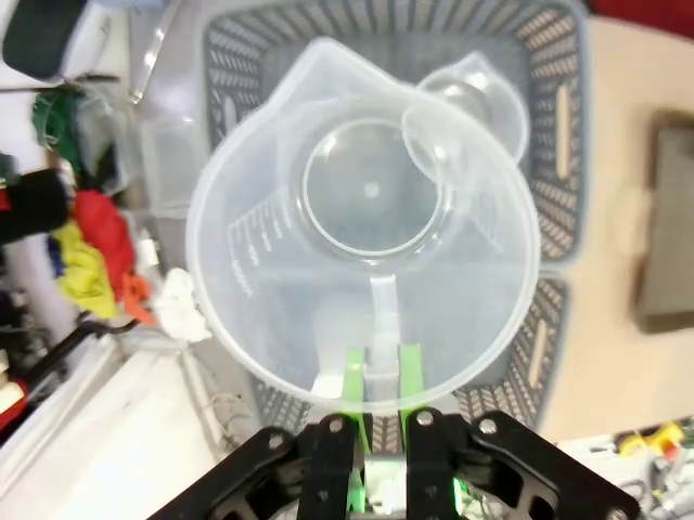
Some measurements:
Looking at this photo, what's the depth of point x=551, y=466? [m]

0.08 meters

Please report the distance between the lens and point x=551, y=289. [m]

0.34 meters

For this image, determine the depth of point x=69, y=241. [m]

1.23 meters

